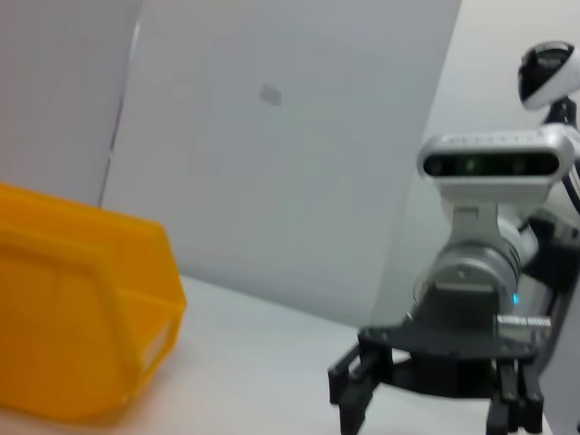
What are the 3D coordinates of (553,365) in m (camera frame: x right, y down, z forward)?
(0.781, 0.440, 1.993)

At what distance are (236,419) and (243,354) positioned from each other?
5.76 inches

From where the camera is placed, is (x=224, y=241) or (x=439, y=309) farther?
(x=224, y=241)

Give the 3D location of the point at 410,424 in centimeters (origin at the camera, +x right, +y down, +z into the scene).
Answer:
(10.3, 17.8, 57.0)

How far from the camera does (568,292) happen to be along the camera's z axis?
77.63 inches

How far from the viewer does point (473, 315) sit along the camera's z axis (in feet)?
1.408

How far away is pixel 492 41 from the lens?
236.2 cm

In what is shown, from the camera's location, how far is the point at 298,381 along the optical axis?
0.603 meters

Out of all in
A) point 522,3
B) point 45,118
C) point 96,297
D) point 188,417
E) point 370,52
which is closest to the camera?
point 96,297

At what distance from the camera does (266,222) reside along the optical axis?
0.885m

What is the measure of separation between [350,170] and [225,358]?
344mm

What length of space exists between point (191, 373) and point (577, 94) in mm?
2146

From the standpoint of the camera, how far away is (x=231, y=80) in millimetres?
876

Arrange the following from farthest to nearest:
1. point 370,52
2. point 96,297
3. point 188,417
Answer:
point 370,52
point 188,417
point 96,297

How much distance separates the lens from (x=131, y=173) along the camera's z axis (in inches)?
35.67

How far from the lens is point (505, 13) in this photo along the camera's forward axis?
2.341 metres

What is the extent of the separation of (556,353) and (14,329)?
1866mm

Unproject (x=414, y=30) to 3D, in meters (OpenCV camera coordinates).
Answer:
(0.154, -0.233, 0.838)

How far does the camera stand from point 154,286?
1.740ft

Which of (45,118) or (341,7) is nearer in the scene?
(45,118)

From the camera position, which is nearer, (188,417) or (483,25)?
(188,417)

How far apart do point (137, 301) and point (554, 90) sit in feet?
6.196

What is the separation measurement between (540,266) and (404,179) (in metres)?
1.279
